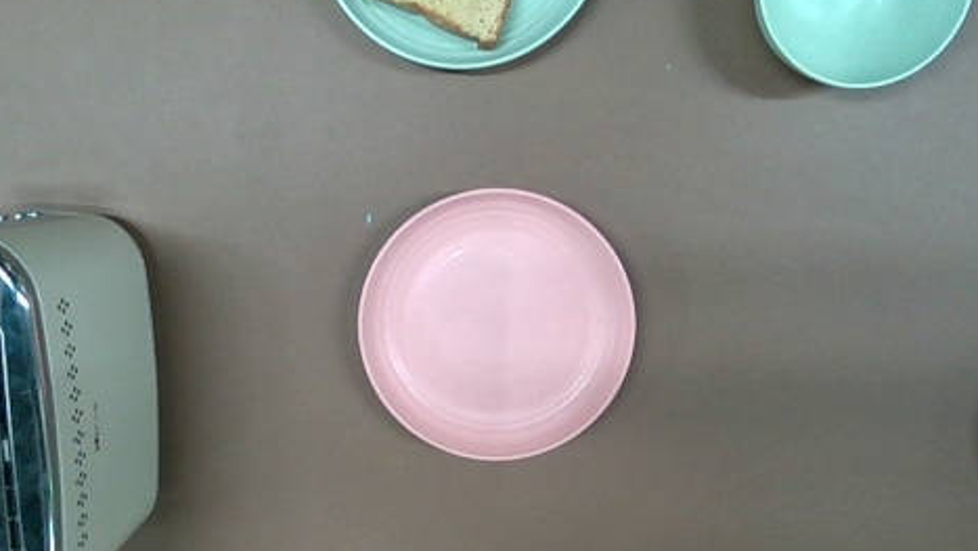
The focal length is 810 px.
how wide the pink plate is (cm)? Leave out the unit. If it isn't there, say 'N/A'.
20.2
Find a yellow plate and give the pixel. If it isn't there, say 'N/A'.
N/A
